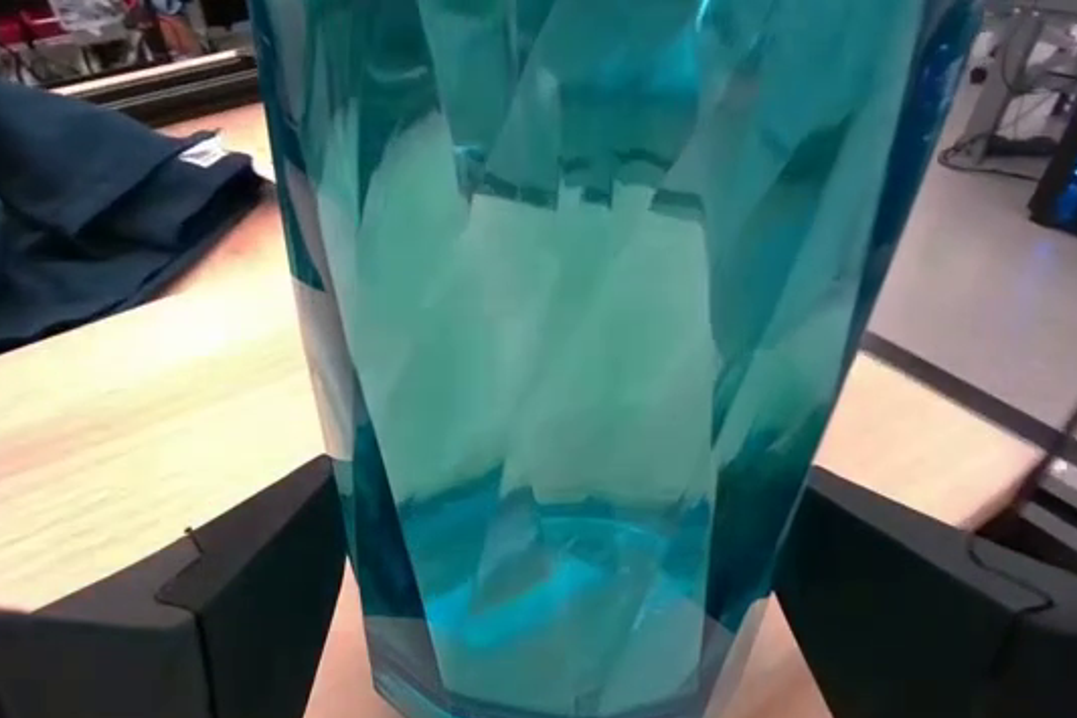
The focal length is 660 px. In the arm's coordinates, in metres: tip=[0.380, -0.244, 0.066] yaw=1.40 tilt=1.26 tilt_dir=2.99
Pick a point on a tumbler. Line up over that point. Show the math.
Tumbler: pixel (596, 304)
Spot straight below the gripper: (552, 603)
Gap right in the image ≈ 0.004 m
Gap up in the image ≈ -0.020 m, after correcting for the viewing angle (in raw pixels, the point is above the landing spot)
Image right, in the arm's axes = (cos(yaw), sin(yaw)) = (cos(1.40), sin(1.40)) = (0.170, 0.985)
Image up, in the arm's axes = (-sin(yaw), cos(yaw)) = (-0.985, 0.170)
Move = gap right × image right + gap up × image up = 0.004 × (0.170, 0.985) + (-0.020) × (-0.985, 0.170) = (0.020, 0.001) m
Goal = tip + move = (0.380, -0.244) + (0.020, 0.001) = (0.400, -0.243) m
Distance to move = √(0.020² + 0.001²) = 0.02002 m
Lined up before the move (within 0.02 m)? 0.02002 ≥ 0.02, so no
